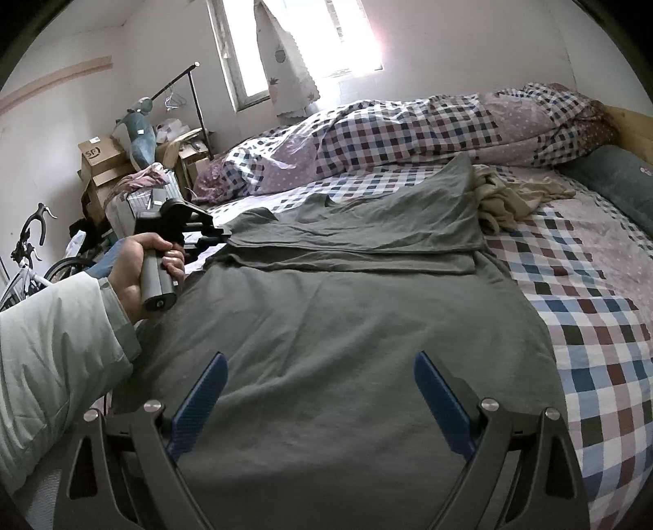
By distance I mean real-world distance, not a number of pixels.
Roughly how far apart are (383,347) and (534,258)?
0.28 meters

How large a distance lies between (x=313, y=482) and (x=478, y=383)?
0.13 metres

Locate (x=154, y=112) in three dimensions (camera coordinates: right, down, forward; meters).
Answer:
(-1.260, -1.277, 1.228)

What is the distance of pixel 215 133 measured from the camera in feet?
4.63

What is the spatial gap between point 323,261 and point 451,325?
186mm

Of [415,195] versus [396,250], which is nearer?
[396,250]

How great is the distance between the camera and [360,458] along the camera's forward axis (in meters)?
0.12

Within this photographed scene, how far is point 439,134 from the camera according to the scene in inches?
25.42

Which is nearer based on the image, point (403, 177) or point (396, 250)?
point (396, 250)

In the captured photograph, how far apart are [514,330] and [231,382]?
0.818ft

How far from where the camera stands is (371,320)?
21.6 cm

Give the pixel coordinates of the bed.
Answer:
(591, 318)

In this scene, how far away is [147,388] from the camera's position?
0.21m

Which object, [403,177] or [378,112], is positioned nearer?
[403,177]

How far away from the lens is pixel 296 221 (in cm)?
51.7

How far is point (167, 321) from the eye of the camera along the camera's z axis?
0.29 metres

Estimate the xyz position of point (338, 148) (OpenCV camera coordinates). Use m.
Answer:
(0.056, -0.459, 0.768)

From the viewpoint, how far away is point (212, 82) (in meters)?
1.17
